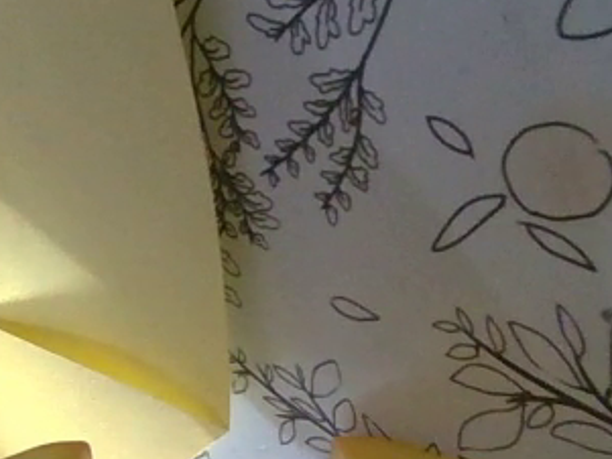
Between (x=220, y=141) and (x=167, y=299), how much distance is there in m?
0.024

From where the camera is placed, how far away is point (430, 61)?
7.0cm

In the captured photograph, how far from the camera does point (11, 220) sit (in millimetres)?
110

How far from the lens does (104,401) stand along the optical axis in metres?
0.117

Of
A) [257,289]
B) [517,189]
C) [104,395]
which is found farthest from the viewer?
[104,395]

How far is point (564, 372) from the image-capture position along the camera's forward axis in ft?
0.250

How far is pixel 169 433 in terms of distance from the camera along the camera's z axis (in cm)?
11.2

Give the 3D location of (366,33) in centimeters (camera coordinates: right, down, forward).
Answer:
(0.5, -1.8, 7.2)

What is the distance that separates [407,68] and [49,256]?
0.062 m

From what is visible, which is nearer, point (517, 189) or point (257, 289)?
point (517, 189)

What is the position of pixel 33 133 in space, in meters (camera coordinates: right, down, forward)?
(-0.035, -0.013, 0.100)

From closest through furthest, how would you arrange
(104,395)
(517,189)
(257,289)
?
1. (517,189)
2. (257,289)
3. (104,395)

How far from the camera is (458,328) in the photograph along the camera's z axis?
81mm

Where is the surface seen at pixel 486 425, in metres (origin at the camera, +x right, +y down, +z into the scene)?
(0.018, 0.019, 0.084)

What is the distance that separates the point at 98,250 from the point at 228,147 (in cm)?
2.7

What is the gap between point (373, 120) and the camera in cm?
7.6

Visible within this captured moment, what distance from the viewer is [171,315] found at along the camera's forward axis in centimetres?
10.2

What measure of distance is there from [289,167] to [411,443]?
0.109 feet

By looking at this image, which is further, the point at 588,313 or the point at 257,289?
the point at 257,289

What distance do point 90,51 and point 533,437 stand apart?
0.062m

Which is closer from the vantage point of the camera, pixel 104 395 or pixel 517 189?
pixel 517 189

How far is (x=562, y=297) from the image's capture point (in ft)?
0.239

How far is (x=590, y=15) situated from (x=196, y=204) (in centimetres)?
4.8
